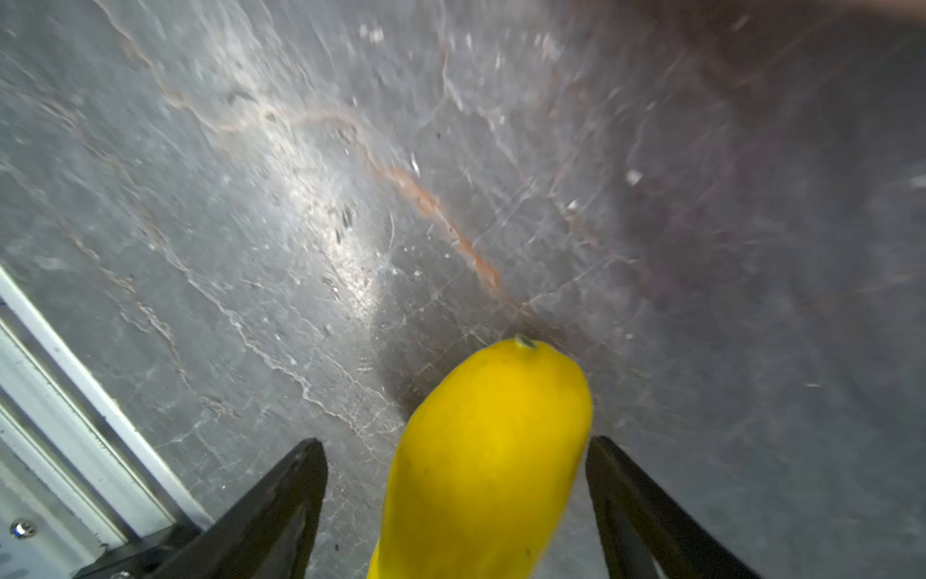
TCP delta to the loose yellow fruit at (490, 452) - 0.010 meters right, 0.012 meters up and 0.006 meters back
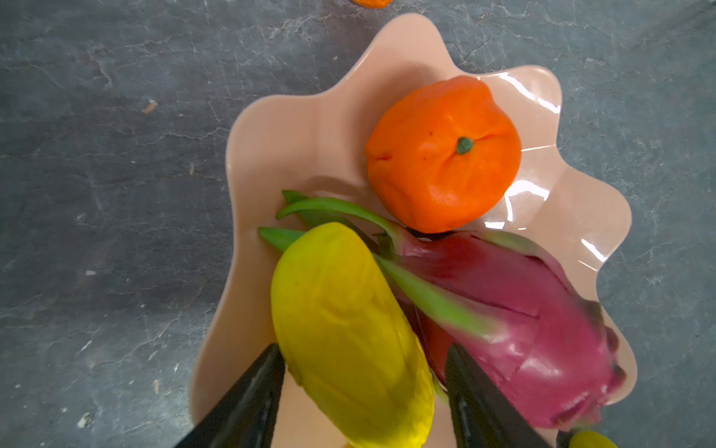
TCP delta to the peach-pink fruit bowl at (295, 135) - 0.029 meters left, 0.067 meters up and 0.059 meters forward
